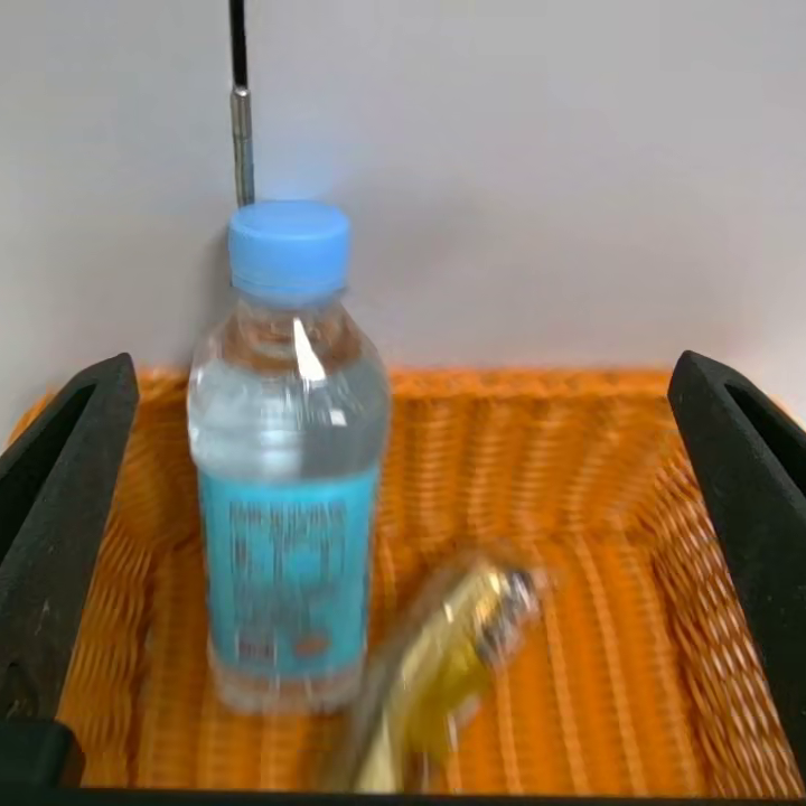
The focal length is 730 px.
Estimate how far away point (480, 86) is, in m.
0.21
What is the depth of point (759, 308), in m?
0.29
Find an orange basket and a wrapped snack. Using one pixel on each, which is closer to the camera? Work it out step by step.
Orange basket: at (601, 471), depth ~ 31.4 cm
Wrapped snack: at (444, 661), depth ~ 27.1 cm
Depths: 27.1 < 31.4
Closer: wrapped snack
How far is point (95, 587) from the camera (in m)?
0.27
